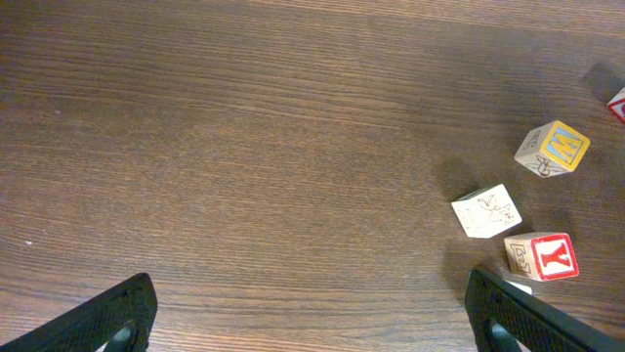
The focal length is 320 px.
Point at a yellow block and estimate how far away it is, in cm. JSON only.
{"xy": [564, 146], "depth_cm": 23.9}
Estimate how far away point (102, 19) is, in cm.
28.7
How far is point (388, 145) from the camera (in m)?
0.27
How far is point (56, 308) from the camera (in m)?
0.24
